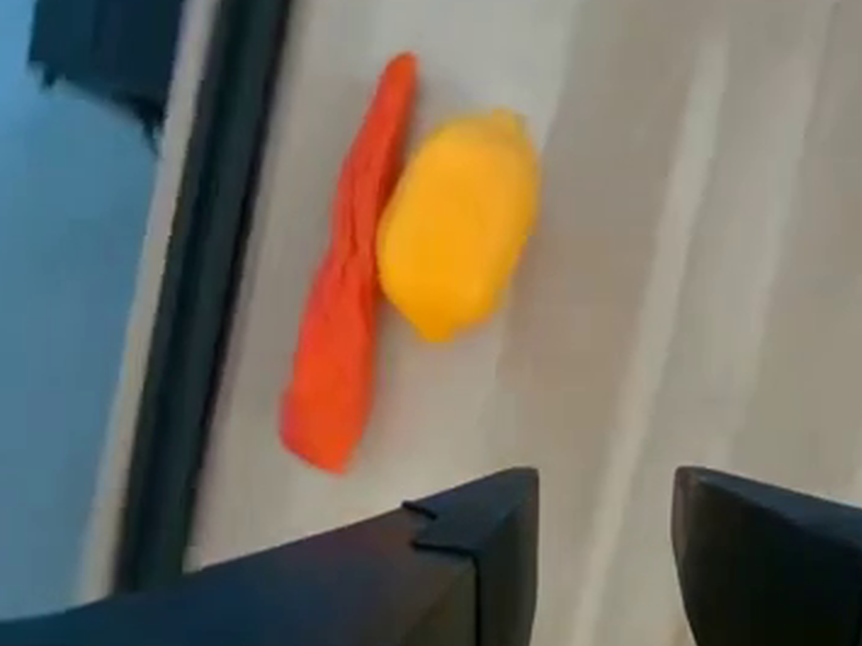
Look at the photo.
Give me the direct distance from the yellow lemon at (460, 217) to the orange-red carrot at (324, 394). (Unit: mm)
75

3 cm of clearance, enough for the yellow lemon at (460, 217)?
no

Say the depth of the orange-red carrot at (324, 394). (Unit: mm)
263

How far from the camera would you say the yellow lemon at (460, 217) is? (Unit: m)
0.250

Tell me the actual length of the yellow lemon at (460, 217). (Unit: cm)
7.6

